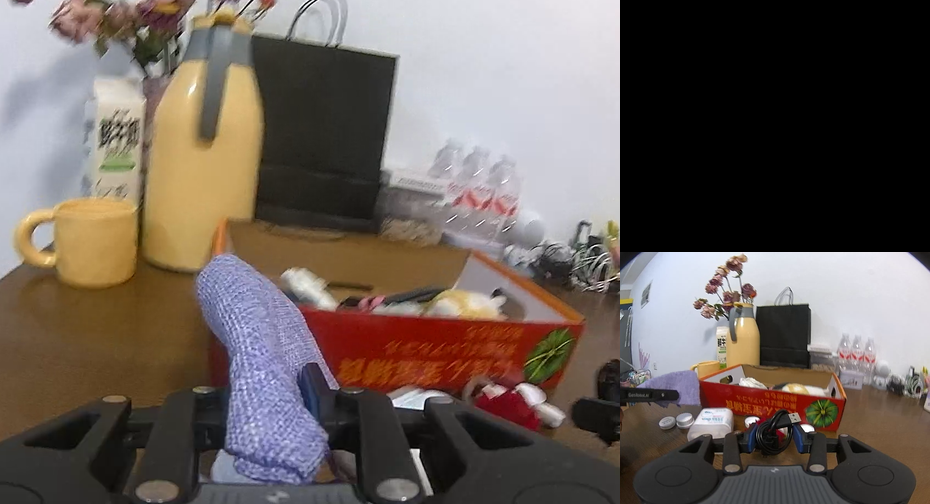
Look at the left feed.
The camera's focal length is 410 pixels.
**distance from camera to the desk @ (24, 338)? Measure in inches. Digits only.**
10.6

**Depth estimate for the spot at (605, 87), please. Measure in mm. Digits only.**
740

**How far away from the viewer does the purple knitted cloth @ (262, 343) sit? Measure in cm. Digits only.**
13.1

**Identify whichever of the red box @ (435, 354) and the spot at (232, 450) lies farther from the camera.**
red box @ (435, 354)

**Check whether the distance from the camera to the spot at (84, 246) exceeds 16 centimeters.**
yes

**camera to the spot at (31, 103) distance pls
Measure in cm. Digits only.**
60.6

